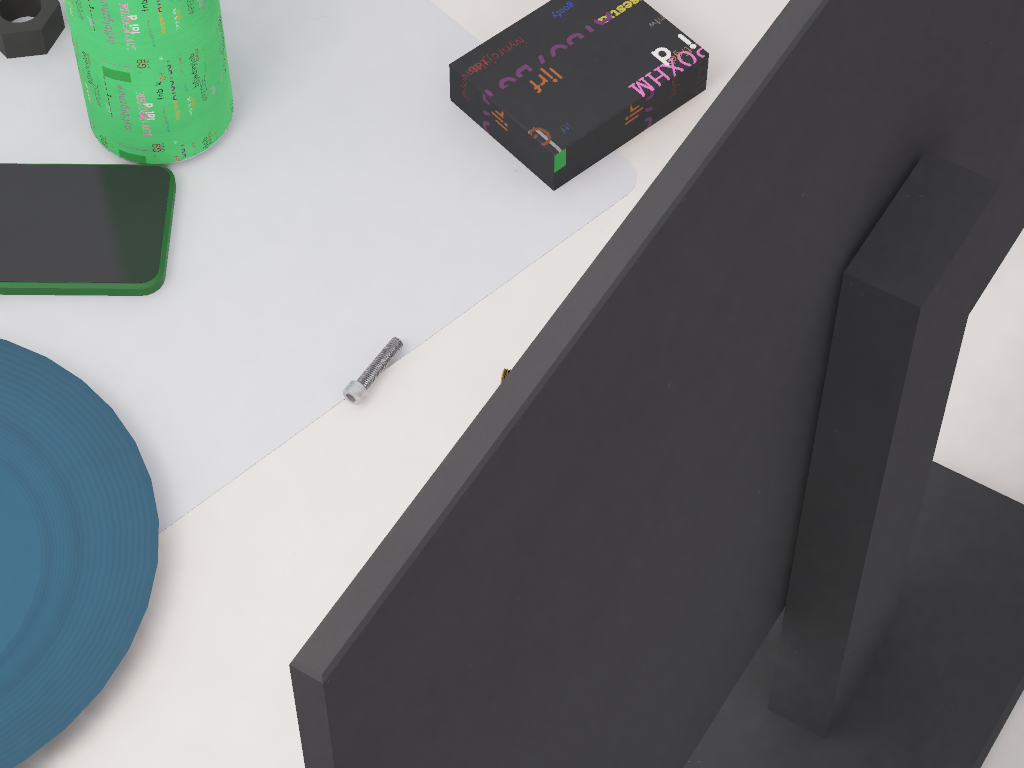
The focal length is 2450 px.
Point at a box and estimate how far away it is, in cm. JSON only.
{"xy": [577, 82], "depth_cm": 110.3}
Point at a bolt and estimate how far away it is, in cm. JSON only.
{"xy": [371, 372], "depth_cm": 103.3}
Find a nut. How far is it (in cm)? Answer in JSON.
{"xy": [29, 31], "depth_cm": 113.5}
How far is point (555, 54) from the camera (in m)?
1.113
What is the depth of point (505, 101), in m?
1.096
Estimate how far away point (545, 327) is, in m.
0.523
